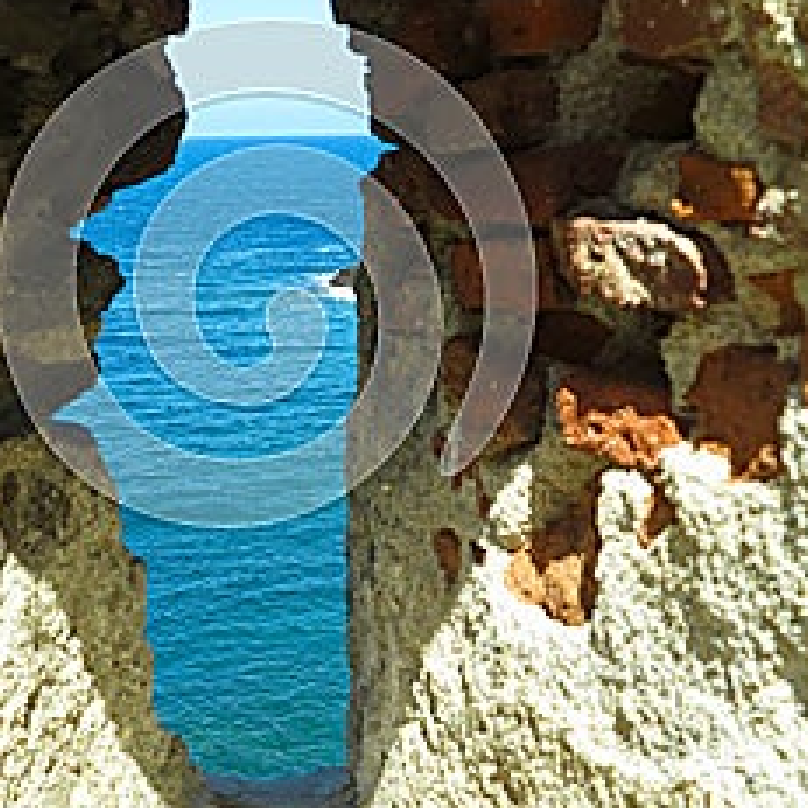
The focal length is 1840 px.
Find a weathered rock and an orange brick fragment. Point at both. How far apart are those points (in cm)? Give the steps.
Weathered rock: at (631, 264), depth: about 158.7 cm
Orange brick fragment: at (743, 407), depth: about 147.9 cm
Offset in the image plane: about 13.5 cm
Depth offset = 158.7 - 147.9 = 10.8 cm
Total distance = sqrt(offset in the image plane^2 + depth offset^2) = sqrt(13.5^2 + 10.8^2) = 17.3 cm
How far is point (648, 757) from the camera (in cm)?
155.4
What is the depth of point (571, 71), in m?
1.723
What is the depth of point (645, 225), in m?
1.569
